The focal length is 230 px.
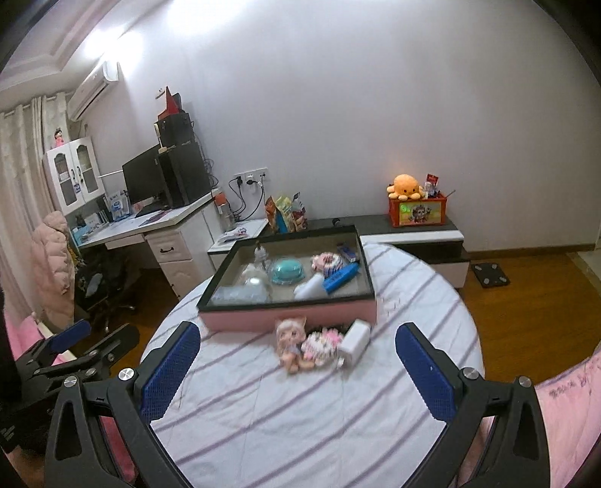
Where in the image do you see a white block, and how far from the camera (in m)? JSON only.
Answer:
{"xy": [355, 342], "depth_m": 0.260}

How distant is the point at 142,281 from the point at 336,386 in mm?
2583

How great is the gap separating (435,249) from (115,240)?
2013 millimetres

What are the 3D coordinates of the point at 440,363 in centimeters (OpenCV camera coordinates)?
(5.3, 4.4, 6.8)

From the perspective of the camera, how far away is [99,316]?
4.605 feet

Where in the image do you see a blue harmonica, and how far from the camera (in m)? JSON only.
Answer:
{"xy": [347, 252], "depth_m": 0.477}

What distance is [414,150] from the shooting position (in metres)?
1.208

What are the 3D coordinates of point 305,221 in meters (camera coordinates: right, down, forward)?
(0.027, -0.130, 1.369)

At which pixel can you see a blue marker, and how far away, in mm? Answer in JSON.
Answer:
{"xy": [341, 278], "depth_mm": 405}

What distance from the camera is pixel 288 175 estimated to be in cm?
143.8

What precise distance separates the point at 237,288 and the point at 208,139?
1410 mm

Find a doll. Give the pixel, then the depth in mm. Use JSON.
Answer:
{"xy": [290, 342], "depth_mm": 289}

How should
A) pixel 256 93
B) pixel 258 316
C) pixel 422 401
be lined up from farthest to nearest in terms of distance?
pixel 256 93 → pixel 258 316 → pixel 422 401

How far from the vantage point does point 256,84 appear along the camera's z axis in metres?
1.185

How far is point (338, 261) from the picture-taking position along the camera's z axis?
0.439m

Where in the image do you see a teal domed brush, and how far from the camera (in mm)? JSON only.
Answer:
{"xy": [287, 272], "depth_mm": 438}

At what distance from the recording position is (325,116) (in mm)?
1224

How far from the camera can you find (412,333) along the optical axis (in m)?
0.091

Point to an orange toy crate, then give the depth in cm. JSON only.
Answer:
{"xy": [417, 213], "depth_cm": 117.5}

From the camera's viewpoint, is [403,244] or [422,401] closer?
[422,401]

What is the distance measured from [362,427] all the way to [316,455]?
5.8cm

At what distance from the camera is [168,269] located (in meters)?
1.282

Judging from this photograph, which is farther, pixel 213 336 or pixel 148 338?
pixel 148 338
